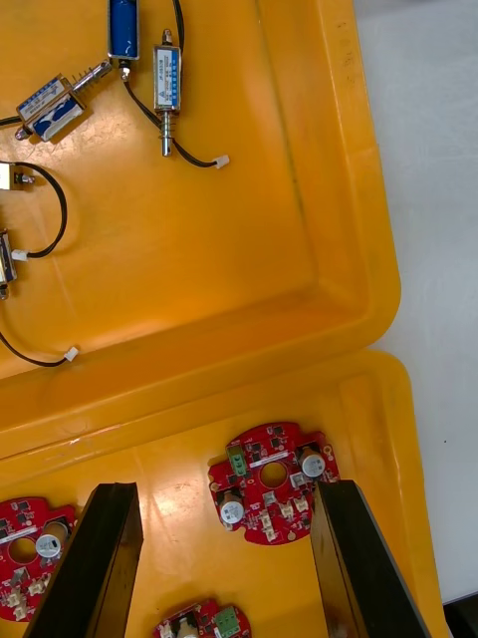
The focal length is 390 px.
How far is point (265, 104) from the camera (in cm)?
22.3
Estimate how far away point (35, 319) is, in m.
0.24
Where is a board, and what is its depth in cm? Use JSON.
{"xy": [270, 482], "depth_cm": 28.2}
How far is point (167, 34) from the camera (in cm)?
20.0
